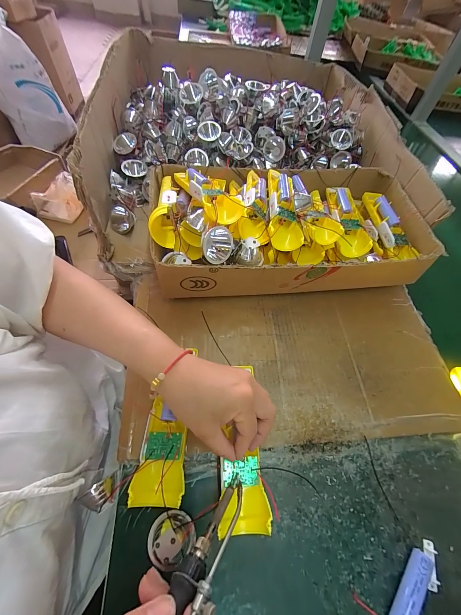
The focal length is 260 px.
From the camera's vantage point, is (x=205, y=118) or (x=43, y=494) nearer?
(x=43, y=494)

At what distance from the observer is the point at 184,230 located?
1.097ft

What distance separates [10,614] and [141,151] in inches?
22.07

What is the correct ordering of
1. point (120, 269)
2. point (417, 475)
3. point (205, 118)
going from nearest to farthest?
point (417, 475), point (120, 269), point (205, 118)

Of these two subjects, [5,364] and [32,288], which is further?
[32,288]

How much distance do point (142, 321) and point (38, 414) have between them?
4.22 inches

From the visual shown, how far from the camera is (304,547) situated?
0.251 meters

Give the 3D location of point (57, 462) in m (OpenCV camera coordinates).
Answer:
(-0.139, 0.125, 0.216)

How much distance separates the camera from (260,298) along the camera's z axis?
0.395 m

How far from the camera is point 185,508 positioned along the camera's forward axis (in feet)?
0.858

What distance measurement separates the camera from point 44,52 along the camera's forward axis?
1.049 metres

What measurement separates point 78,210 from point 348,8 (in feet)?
4.185

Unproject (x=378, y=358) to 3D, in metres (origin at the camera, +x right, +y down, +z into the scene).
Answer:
(0.205, 0.070, 0.345)

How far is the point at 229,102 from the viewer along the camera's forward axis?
0.476 m

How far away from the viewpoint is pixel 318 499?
0.271 meters

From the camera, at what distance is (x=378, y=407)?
1.024 ft

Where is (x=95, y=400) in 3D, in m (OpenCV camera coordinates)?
(-0.180, 0.124, 0.354)

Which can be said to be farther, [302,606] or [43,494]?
[302,606]

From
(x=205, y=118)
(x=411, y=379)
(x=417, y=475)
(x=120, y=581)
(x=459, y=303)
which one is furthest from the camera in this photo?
(x=459, y=303)

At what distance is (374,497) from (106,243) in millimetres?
455

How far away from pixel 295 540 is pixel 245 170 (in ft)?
1.623

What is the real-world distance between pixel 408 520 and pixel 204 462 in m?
0.219

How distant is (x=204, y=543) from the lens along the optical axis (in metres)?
0.204
